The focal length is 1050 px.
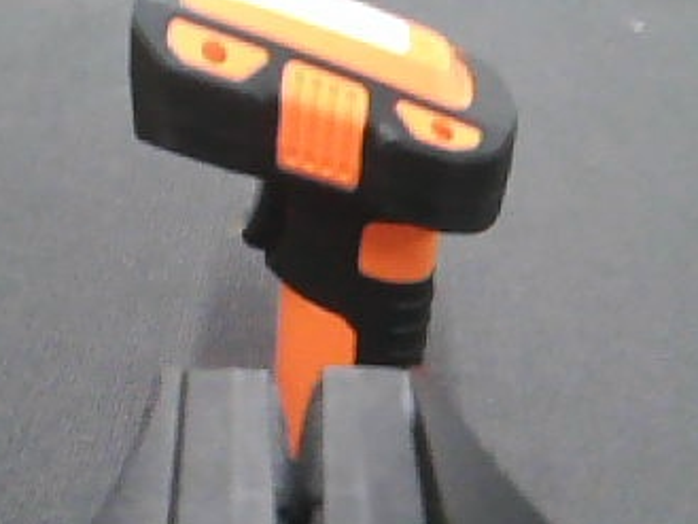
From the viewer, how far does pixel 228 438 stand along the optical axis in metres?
0.100

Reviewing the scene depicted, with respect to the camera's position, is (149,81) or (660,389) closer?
(149,81)

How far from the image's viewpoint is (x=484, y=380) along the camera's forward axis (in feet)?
1.380

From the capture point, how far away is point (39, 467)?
14.34 inches

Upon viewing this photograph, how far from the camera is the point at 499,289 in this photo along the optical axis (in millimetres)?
467

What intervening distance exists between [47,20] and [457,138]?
0.456 meters

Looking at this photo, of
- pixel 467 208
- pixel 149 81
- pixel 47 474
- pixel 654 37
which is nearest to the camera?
pixel 149 81

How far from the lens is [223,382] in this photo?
110 mm

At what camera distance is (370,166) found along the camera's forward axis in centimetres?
25.0

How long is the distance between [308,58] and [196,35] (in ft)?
0.091

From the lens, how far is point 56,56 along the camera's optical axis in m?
0.600

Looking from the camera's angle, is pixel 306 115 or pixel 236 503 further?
pixel 306 115

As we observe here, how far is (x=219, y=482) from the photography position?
94 mm

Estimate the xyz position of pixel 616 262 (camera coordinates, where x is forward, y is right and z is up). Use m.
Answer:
(0.491, 0.122, 0.000)

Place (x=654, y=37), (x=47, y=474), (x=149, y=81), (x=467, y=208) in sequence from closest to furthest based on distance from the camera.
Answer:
(x=149, y=81) < (x=467, y=208) < (x=47, y=474) < (x=654, y=37)

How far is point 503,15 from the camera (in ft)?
2.298

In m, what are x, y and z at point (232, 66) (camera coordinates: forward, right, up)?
(0.239, -0.027, 0.045)

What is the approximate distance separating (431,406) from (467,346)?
1.084 ft

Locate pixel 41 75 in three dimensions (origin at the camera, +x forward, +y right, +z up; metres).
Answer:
(0.581, -0.175, 0.106)

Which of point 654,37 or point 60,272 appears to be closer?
point 60,272

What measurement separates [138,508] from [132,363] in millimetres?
323

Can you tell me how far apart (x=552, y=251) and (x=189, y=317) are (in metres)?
0.173

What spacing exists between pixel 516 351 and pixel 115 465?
167 millimetres
